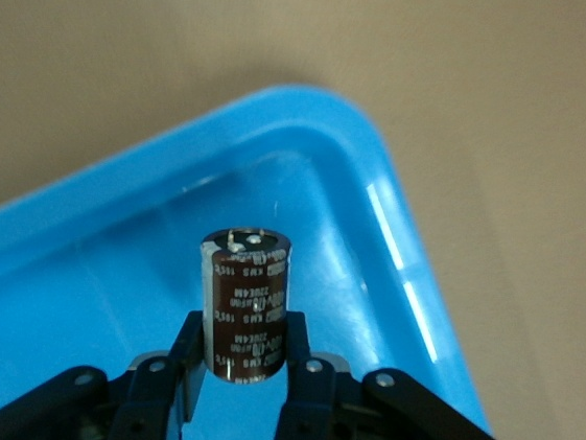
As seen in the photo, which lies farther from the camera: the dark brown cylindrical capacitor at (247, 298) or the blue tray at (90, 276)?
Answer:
blue tray
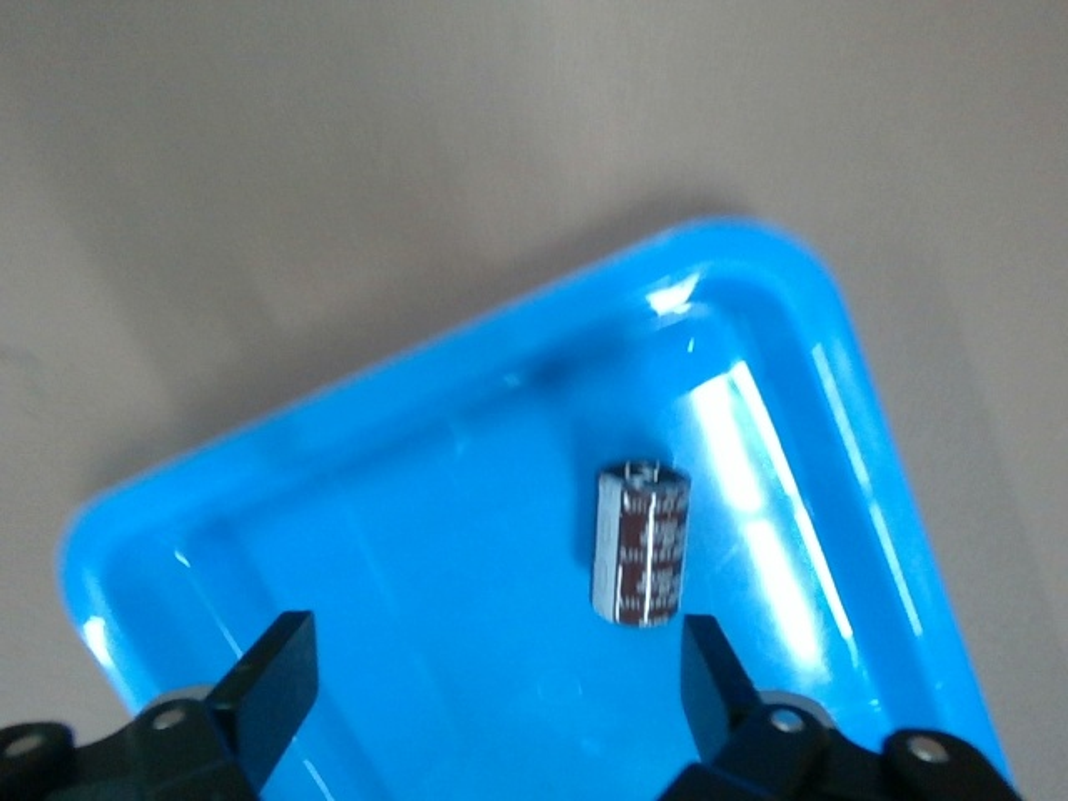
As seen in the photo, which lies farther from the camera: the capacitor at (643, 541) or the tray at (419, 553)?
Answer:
tray
